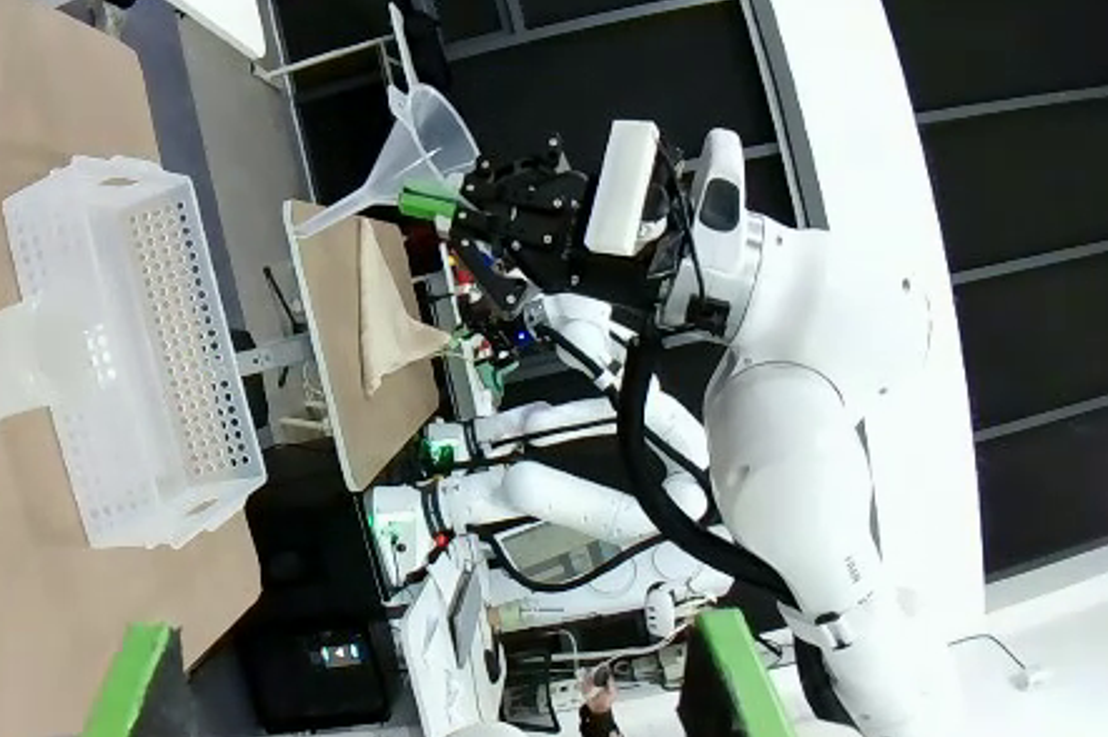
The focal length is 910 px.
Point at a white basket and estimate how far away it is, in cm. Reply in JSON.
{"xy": [83, 234], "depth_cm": 64.4}
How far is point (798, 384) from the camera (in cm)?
53.2
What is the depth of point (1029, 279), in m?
3.926
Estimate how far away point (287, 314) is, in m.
4.096
